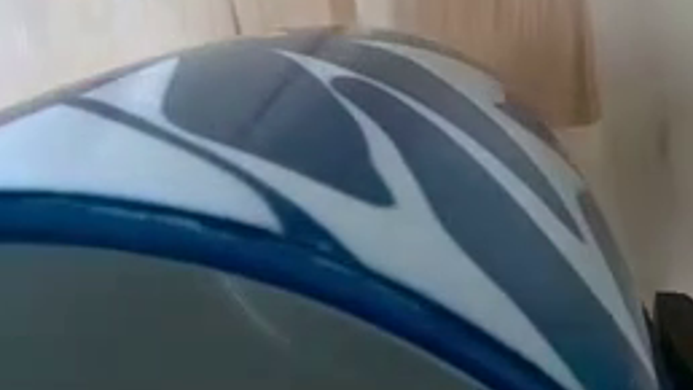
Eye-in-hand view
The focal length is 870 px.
Operator: How far does the spot at pixel (691, 149) lie from the point of view of this shot? A rough figure will do.
Robot: Approx. 16 centimeters.
Operator: The spot at pixel (312, 238) is how far from the camera? A rough figure will do.
Robot: Approx. 6 centimeters.
Operator: So how far away from us is the spot at pixel (466, 25) in this picture? A rough figure will do.
Robot: Approx. 16 centimeters.
